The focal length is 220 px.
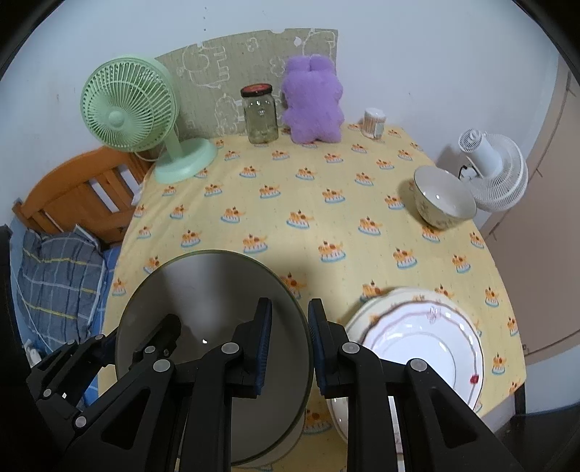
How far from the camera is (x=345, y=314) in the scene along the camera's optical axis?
0.270 meters

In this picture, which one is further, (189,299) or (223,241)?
(223,241)

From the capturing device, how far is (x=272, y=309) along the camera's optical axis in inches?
4.62

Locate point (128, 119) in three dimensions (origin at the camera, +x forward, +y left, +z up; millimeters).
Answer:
(258, 271, 218)

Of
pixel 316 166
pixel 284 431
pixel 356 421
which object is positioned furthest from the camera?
pixel 316 166

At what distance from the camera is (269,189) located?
1.315ft

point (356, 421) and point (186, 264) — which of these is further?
point (186, 264)

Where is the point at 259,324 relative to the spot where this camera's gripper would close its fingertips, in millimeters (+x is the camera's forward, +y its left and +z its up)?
(-39, 13, 5)

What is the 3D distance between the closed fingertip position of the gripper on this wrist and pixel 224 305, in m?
0.045

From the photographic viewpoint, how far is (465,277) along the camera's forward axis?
0.279 meters

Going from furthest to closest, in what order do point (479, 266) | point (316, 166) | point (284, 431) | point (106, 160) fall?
point (106, 160), point (316, 166), point (479, 266), point (284, 431)

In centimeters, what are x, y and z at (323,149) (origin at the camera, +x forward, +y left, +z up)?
(46.5, -7.9, 22.6)

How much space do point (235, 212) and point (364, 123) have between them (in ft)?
1.299

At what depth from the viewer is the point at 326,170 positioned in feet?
1.390

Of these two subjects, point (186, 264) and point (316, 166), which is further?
point (316, 166)

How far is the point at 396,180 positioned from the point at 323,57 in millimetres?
334

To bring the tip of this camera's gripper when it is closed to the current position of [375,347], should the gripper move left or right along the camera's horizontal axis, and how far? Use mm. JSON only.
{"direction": "right", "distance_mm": 90}

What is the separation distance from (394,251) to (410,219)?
0.266ft

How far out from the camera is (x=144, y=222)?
0.380m

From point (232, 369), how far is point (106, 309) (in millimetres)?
371

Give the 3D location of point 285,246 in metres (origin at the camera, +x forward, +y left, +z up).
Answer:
(0.332, 0.005, 0.004)

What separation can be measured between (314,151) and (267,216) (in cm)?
21.2

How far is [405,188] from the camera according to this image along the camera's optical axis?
38.8 cm

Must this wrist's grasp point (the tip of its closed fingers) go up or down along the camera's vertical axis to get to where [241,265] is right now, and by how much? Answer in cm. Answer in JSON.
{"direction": "up", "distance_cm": 2.7}

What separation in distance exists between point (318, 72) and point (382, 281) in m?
0.450

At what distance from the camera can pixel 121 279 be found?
0.312 metres

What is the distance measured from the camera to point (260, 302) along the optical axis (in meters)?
0.108
